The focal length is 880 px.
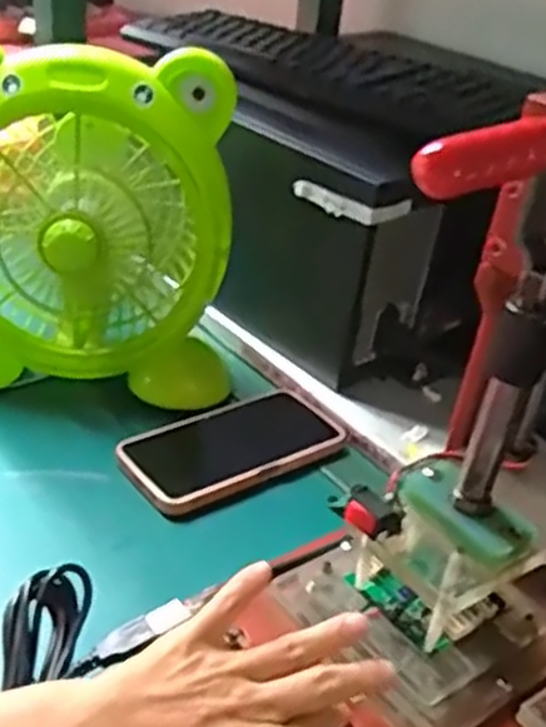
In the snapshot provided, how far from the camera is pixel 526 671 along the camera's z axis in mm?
414

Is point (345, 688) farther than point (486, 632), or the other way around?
point (486, 632)

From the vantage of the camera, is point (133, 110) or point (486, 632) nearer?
point (486, 632)

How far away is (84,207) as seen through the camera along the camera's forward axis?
0.68m

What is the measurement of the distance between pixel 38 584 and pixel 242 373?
0.37m

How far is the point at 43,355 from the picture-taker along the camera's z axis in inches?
27.90

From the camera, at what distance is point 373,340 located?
74.6cm

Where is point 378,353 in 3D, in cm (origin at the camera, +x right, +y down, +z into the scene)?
(8.8, -0.7, 75.9)

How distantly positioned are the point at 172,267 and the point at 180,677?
52.4cm

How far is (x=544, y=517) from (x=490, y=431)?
8.4cm

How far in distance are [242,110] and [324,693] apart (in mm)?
534

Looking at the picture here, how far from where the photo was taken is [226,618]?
35.6 cm

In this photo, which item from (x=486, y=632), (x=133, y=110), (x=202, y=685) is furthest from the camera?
(x=133, y=110)

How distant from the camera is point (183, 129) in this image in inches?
25.64

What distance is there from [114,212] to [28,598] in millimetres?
326

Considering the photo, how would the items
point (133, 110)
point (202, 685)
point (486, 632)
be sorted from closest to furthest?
1. point (202, 685)
2. point (486, 632)
3. point (133, 110)

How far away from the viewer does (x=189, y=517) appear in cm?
61.2

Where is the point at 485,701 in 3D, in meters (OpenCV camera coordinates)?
(0.096, 0.154, 0.402)

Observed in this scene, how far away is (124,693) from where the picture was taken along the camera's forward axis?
0.31 m

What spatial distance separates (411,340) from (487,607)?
37.2cm

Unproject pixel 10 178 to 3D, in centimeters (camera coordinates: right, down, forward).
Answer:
(-23.0, -16.1, 75.7)

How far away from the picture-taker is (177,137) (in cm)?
65.3

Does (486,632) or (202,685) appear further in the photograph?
(486,632)
